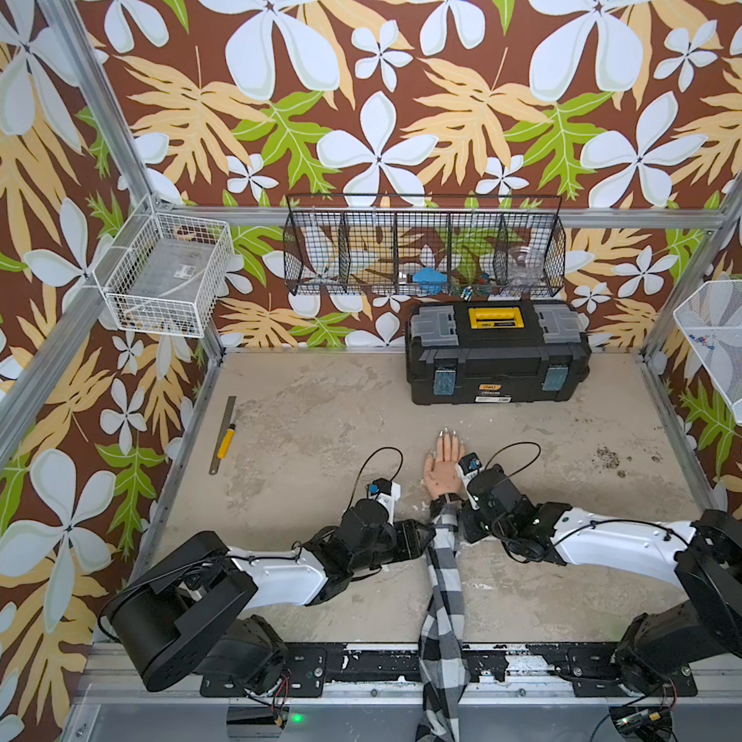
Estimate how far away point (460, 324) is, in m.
1.031
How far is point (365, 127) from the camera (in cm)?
82.5
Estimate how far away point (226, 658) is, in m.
0.557
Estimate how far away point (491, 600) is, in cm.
84.0
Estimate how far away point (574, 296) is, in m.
1.137
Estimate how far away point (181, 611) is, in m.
0.465
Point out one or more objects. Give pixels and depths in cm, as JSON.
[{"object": "black toolbox yellow handle", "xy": [457, 351], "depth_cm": 98.5}, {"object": "white wire basket", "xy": [157, 273], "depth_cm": 86.9}, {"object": "black base rail", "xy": [590, 668], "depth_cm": 76.2}, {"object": "black wire basket", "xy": [397, 245], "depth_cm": 99.3}, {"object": "blue object in basket", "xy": [426, 277], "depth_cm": 96.1}]
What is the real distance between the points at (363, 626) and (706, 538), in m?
0.573
